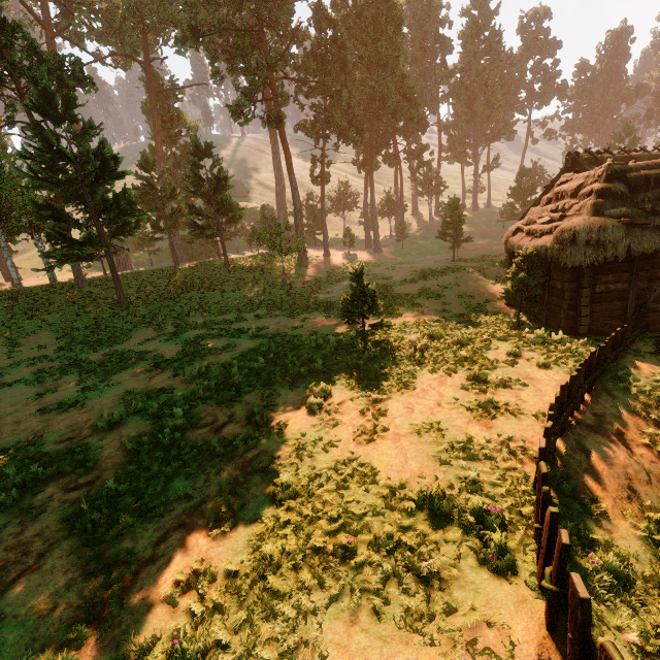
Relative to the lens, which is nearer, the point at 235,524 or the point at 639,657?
the point at 639,657

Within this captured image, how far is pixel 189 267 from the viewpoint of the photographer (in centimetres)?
3278

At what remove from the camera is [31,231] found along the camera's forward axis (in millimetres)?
27328

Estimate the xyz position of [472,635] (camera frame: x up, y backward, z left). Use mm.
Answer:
(-3567, -3850, -1666)

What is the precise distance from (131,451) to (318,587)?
6.56 metres

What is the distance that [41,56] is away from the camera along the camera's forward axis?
2053 centimetres

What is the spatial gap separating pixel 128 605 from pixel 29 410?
10.7 meters

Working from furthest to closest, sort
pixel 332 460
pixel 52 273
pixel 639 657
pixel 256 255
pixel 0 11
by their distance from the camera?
1. pixel 256 255
2. pixel 52 273
3. pixel 0 11
4. pixel 332 460
5. pixel 639 657

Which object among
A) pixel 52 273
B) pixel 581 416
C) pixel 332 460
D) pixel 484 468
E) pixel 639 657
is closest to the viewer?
pixel 639 657

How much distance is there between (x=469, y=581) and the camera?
453cm

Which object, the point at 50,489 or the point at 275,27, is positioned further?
the point at 275,27

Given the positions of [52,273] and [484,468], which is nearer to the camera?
[484,468]

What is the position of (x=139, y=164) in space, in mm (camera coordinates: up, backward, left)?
(16630, -33156, 19117)

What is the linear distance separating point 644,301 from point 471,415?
9.91 m

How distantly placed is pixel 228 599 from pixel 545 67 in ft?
253

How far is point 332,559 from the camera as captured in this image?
4.84 meters

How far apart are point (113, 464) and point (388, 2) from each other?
4805 centimetres

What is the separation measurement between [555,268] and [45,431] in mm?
19617

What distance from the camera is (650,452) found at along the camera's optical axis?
7.29m

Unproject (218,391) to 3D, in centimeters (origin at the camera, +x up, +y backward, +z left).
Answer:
(-217, -1165, 395)

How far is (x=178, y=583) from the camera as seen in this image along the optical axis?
509 cm

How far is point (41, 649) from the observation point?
4.41 m

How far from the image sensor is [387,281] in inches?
1048
